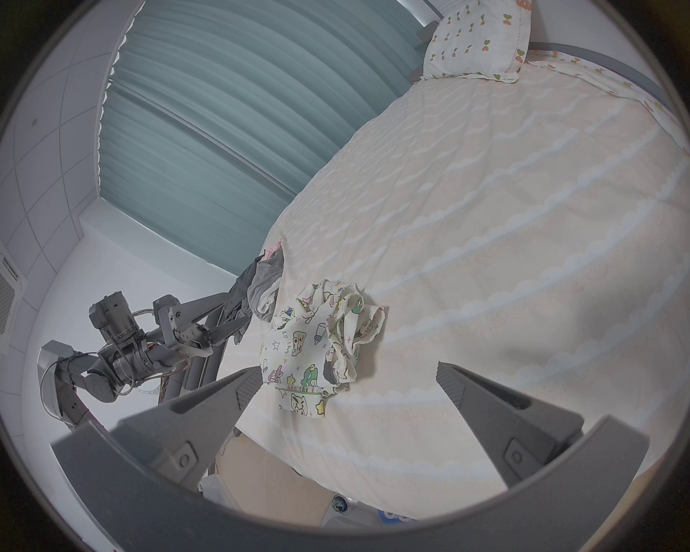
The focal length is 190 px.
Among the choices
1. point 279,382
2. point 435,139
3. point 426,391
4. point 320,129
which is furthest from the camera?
point 320,129

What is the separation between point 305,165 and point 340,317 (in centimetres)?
156.7

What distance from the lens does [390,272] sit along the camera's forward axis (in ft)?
0.915

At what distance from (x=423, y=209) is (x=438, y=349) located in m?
0.212

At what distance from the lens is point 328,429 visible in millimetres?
222

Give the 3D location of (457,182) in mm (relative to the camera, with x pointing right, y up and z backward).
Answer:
(176, 147, -243)

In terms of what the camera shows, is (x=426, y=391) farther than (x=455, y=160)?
No

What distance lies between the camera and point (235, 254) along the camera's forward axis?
220.1 cm

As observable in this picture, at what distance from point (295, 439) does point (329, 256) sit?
394 mm

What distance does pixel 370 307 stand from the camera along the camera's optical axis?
0.860ft

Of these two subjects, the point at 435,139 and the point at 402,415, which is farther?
the point at 435,139

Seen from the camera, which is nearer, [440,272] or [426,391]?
[426,391]

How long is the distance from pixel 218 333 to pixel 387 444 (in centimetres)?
28.3

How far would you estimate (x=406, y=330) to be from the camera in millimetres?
219

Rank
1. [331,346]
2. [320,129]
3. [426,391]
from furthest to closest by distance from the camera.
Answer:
[320,129] > [331,346] > [426,391]

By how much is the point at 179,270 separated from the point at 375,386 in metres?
2.798

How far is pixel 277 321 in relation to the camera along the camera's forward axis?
1.392 feet

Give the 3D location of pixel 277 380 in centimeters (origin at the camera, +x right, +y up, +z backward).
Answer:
(-12.5, -19.4, -30.8)

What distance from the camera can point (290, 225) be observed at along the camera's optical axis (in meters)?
1.009

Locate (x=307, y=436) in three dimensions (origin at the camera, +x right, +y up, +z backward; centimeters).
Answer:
(-6.0, -25.7, -24.1)

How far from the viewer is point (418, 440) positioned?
5.58 inches

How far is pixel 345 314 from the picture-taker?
250 millimetres

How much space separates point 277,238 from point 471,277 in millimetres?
1115
